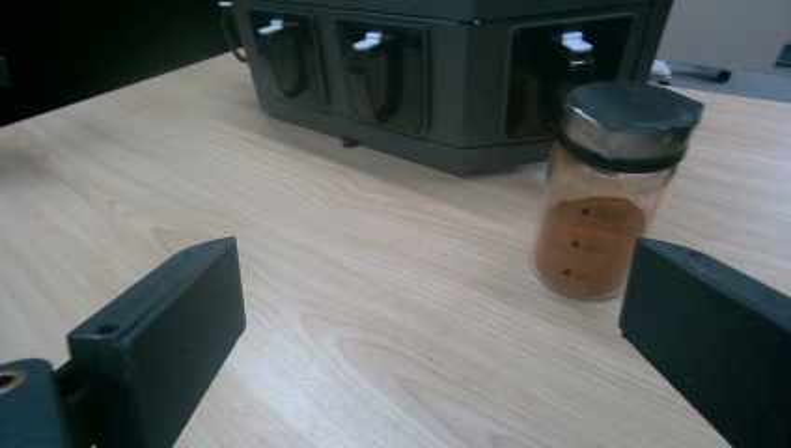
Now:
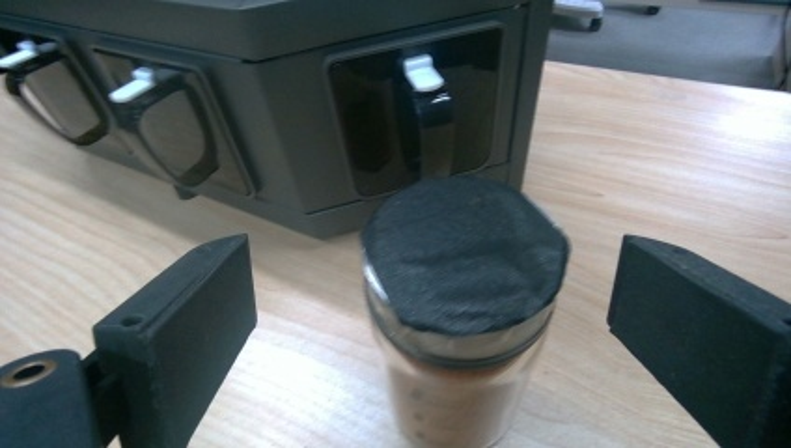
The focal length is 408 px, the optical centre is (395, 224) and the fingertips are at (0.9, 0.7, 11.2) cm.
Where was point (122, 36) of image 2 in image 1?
[360, 10]
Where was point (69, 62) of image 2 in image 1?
[304, 34]
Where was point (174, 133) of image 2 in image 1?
[378, 82]
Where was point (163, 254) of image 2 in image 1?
[339, 177]
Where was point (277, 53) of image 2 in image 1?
[485, 17]
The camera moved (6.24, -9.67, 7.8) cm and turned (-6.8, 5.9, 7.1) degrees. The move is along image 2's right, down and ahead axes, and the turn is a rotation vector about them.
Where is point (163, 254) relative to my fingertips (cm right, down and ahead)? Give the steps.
Match in image 1: (339, 177)
Lens distortion: small
Corrected for the turn = (339, 177) rotated by (6.8, -5.9, -7.1) degrees = (285, 136)
Parallax in x = 285 - 163 = 122 px
Pixels from centre = 285 - 395 = -110 px
Depth = (focal length * move right - pixels from centre * move ahead) / parallax = (408 * 6.24 - (-110) * 7.8) / 122 = (2545.92 - (-858)) / 122 = 3403.92 / 122 = 27.9 cm
Right of the camera ≈ -16.0 cm
Down from the camera ≈ 2.1 cm
Offset = (right, down, depth) - fingertips = (-16.0, 2.1, 27.9) - (0.9, 0.7, 11.2) = (-16.9, 1.4, 16.7) cm
Between the fingers? no
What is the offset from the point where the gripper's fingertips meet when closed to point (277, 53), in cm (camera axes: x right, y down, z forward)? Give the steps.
Match in image 1: (485, 17)
Lens distortion: small
Corrected for the turn = (485, 17) rotated by (6.8, -5.9, -7.1) degrees = (416, -52)
Parallax in x = 416 - 277 = 139 px
Pixels from centre = 416 - 395 = 21 px
Depth = (focal length * move right - pixels from centre * move ahead) / parallax = (408 * 6.24 - 21 * 7.8) / 139 = (2545.92 - 163.8) / 139 = 2382.12 / 139 = 17.1 cm
Right of the camera = (x - centre x) * depth / focal length = (277 - 395) * 17.1 / 408 = -4.9 cm
Down from the camera = (y - centre y) * depth / focal length = (53 - 224) * 17.1 / 408 = -7.2 cm
Offset = (right, down, depth) - fingertips = (-4.9, -7.2, 17.1) - (0.9, 0.7, 11.2) = (-5.8, -7.9, 5.9) cm
Between the fingers? no
